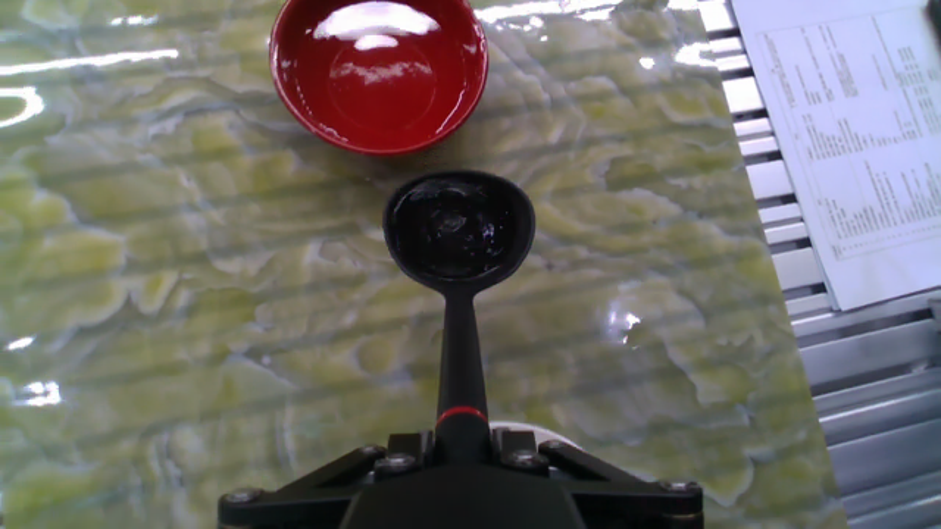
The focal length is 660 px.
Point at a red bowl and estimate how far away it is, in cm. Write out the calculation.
Pixel: (377, 60)
Endpoints: (274, 77), (485, 77)
Span in the image = 485 - 274 = 211 px
Real span ~ 15.7 cm
Distance from the camera = focal length * real span / span in the image = 660 * 15.7 / 211 = 49.1 cm
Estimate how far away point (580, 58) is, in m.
0.578
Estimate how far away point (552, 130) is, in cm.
56.0
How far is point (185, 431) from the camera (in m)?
0.477
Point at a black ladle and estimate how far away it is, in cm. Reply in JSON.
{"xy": [459, 222], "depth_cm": 30.0}
